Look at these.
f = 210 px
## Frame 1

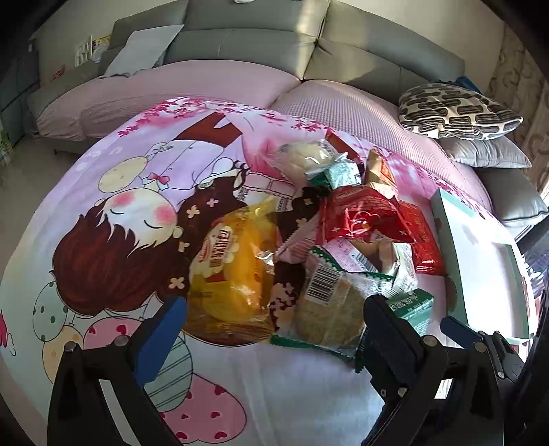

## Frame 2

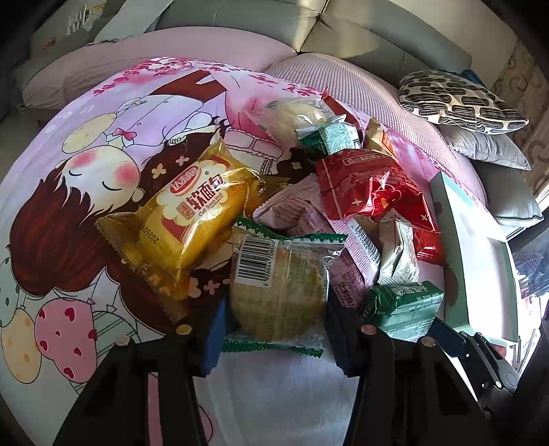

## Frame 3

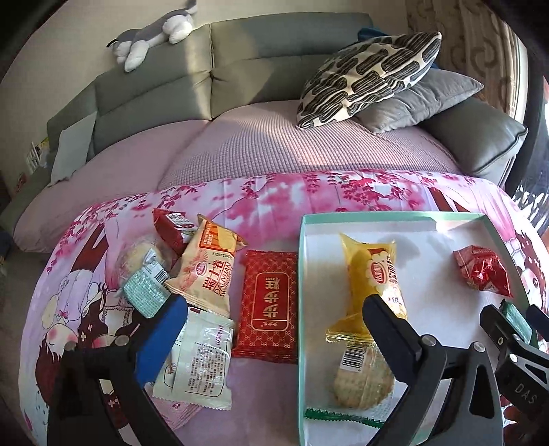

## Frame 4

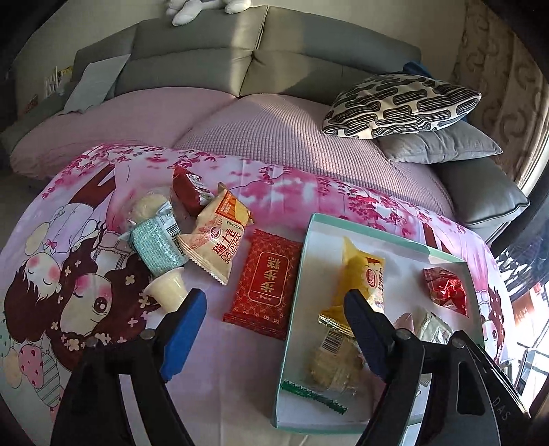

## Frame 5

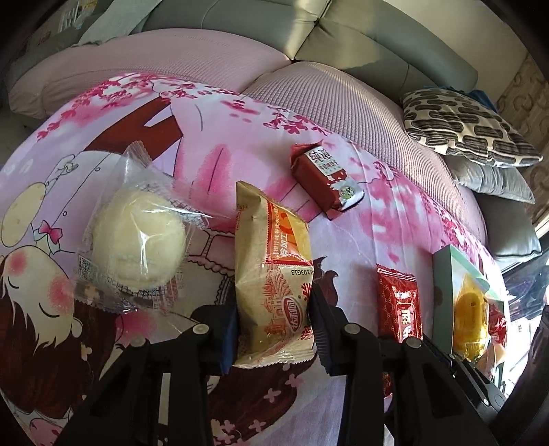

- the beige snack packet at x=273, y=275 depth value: 10.3 centimeters
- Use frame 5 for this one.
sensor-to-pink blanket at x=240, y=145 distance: 18.3 centimeters
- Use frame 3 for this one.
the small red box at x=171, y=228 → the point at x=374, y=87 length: 45.6 centimeters
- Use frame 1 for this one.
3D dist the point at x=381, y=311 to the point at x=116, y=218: 22.9 centimeters
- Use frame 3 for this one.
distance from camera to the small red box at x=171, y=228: 22.5 centimeters
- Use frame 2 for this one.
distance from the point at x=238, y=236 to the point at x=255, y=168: 8.4 centimeters
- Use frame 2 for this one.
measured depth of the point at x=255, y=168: 17.2 centimeters
